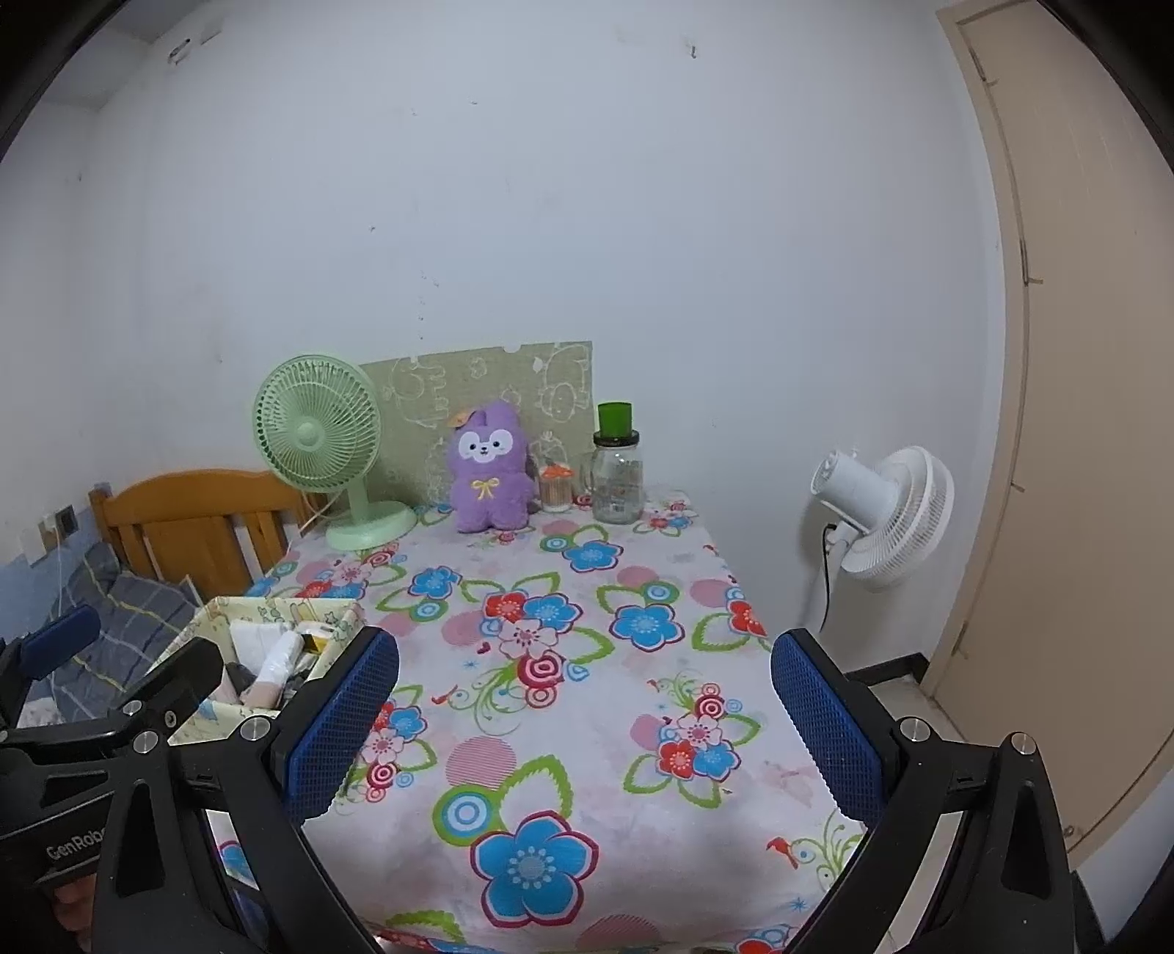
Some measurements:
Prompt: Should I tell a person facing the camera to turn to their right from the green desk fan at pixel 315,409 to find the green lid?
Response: no

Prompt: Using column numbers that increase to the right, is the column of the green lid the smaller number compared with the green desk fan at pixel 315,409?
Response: no

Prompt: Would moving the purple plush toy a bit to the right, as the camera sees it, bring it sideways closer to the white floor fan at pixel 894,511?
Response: yes

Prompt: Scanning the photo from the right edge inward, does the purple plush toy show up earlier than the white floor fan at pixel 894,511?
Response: no

